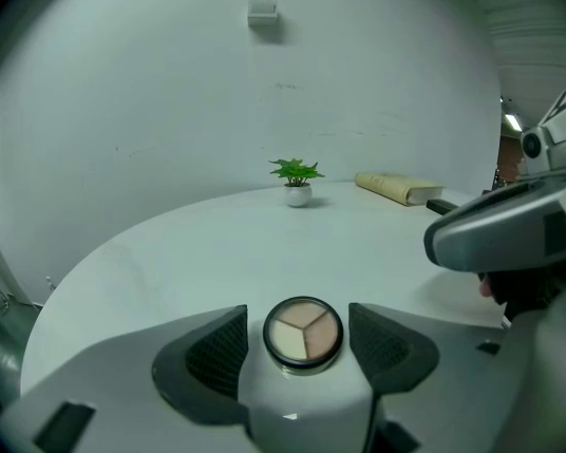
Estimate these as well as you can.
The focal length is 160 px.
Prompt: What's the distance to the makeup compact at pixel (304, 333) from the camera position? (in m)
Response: 0.081 m

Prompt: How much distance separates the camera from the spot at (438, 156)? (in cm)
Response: 56.1 cm

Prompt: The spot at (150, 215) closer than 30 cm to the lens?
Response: Nope

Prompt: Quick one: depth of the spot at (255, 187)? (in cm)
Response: 52.7 cm

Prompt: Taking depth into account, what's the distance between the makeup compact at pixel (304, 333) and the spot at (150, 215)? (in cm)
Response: 67.8 cm

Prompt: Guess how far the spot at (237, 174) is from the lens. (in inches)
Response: 19.8 in

